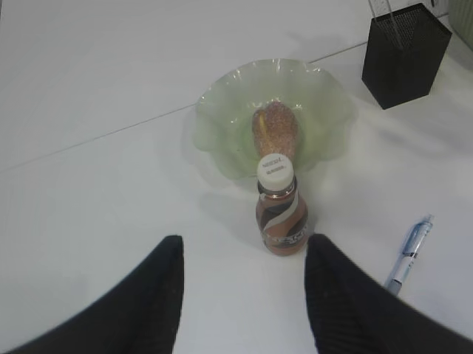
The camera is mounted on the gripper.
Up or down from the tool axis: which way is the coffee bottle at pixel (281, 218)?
Down.

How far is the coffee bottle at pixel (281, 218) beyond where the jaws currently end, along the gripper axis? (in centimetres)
21.8 cm.

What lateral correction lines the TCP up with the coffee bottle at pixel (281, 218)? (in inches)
Right: 1.6 in.

